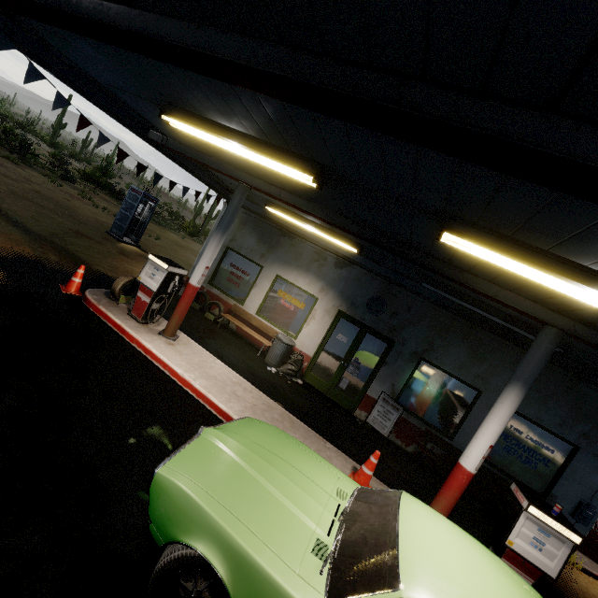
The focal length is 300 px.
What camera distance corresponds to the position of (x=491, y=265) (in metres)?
3.99

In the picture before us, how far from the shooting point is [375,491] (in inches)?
140

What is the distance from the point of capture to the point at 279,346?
9.22 m

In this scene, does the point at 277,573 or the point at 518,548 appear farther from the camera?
the point at 518,548

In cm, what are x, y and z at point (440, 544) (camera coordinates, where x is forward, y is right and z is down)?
(270, 128, 221)

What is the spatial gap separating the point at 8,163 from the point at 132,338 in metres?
21.5

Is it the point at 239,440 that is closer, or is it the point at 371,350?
the point at 239,440

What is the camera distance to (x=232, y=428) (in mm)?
3775

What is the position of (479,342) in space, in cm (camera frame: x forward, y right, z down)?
(807, 488, 117)

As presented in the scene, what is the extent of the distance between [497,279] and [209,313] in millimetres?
8524

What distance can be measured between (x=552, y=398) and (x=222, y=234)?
8971mm

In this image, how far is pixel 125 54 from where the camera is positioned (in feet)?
12.0

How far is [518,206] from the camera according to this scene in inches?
94.3

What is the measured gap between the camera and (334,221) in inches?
222

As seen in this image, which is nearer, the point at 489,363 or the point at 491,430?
the point at 491,430

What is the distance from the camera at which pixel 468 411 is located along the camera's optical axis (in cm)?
800

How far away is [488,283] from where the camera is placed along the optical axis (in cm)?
472

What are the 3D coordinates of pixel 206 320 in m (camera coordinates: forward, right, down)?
(10.24, -3.18, 0.72)

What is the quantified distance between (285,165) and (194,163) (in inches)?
246

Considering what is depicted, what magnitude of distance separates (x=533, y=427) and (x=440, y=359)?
265 cm

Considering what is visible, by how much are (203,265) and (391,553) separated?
233 inches

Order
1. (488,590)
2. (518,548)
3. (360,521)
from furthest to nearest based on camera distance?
1. (518,548)
2. (360,521)
3. (488,590)

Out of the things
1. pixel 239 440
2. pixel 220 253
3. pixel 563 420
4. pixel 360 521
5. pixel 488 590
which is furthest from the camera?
pixel 220 253
